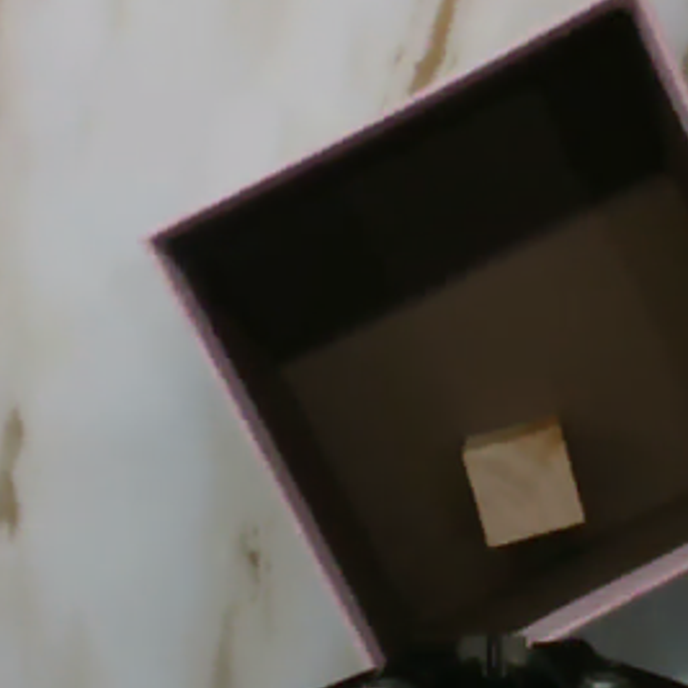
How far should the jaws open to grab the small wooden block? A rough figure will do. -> 3 centimetres
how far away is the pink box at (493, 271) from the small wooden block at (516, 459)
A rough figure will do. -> 6 centimetres
